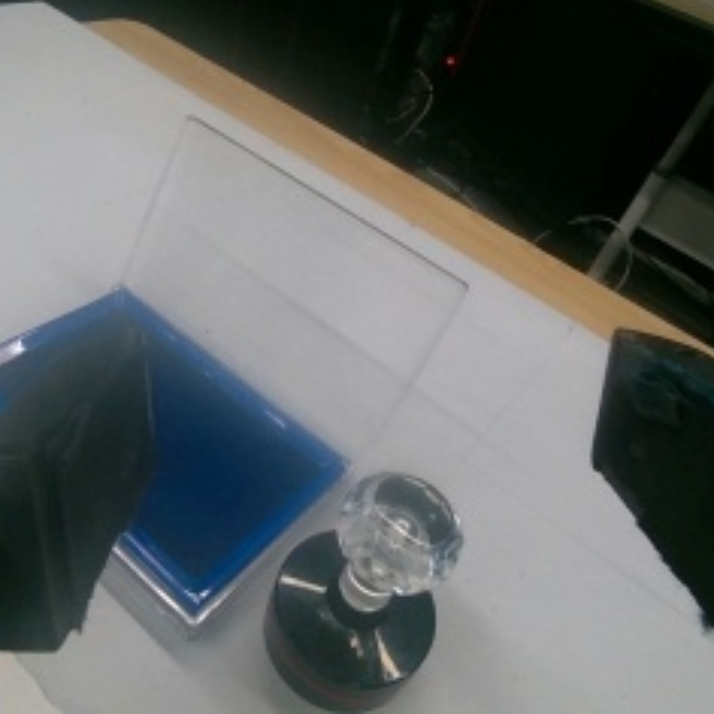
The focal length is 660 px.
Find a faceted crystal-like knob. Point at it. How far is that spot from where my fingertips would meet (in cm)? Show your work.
Where the fingertips would meet: at (374, 389), depth: about 11.2 cm
Faceted crystal-like knob: at (400, 524), depth: about 17.5 cm
Forward = object depth - fingertip depth = 17.5 - 11.2 = 6.3 cm
Right of the fingertips: about 1.2 cm
Down from the fingertips: about 4.0 cm
Straight-line distance = sqrt(forward^2 + right^2 + down^2) = sqrt(6.3^2 + 1.2^2 + 4.0^2) = 7.6 cm
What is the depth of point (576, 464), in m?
0.310
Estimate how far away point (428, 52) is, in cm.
184.9
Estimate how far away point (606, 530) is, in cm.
28.4
